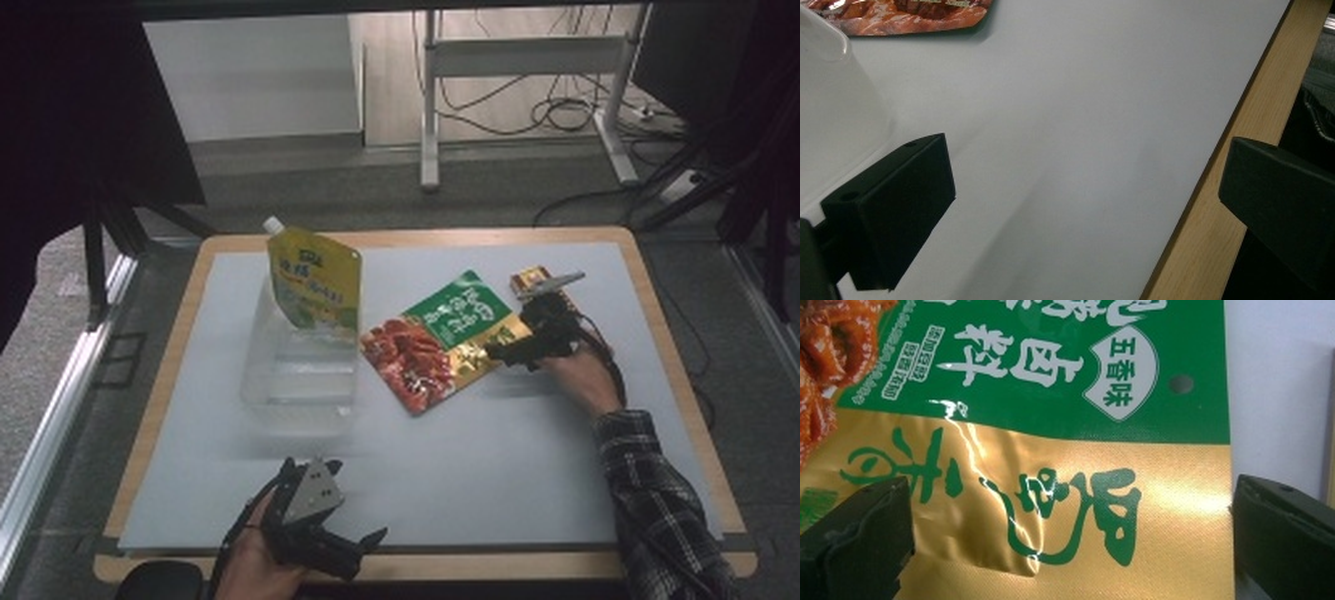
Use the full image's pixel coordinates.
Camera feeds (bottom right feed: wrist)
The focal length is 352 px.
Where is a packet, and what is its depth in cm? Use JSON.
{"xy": [1037, 399], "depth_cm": 12.2}
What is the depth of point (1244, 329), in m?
0.137
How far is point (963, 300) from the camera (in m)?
0.146
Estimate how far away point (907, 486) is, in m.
0.087
